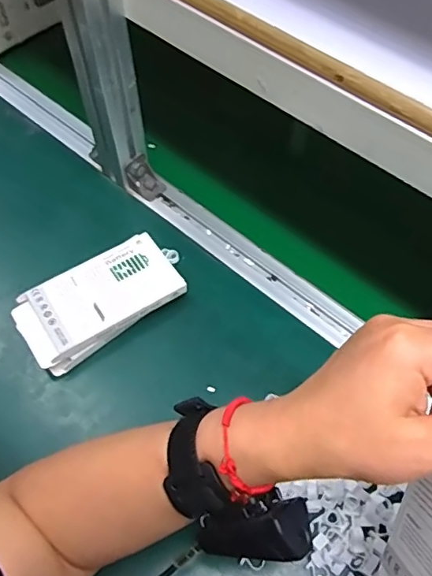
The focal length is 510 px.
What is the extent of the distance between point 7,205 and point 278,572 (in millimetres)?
456

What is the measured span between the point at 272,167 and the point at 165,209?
0.285 meters

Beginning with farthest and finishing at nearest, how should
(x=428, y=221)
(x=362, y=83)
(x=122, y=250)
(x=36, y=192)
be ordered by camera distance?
(x=428, y=221) > (x=36, y=192) > (x=122, y=250) > (x=362, y=83)

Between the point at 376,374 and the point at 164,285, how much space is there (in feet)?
0.937

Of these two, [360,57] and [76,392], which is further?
[360,57]

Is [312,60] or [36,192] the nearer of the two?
[312,60]

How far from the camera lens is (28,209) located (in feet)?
1.823

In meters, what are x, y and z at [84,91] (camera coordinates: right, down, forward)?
(-0.125, -0.186, 0.499)

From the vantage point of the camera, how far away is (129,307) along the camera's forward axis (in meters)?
0.470

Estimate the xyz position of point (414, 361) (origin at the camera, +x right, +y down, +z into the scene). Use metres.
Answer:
(0.088, 0.033, 0.223)

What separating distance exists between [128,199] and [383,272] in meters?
0.451

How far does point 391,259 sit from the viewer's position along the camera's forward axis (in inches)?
32.39

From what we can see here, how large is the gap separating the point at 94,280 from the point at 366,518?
316 millimetres

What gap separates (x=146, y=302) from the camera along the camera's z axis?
1.548ft

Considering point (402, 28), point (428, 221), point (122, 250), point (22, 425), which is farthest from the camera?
point (428, 221)

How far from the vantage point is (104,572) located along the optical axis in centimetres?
35.9

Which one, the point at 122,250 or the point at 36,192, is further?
the point at 36,192

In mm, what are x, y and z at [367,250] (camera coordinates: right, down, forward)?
(245, -60, 827)

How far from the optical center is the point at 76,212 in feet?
1.831

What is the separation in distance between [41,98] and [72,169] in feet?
0.629

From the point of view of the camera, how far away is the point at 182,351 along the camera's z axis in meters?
0.487

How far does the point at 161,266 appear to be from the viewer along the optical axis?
493mm

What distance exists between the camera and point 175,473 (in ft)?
0.905
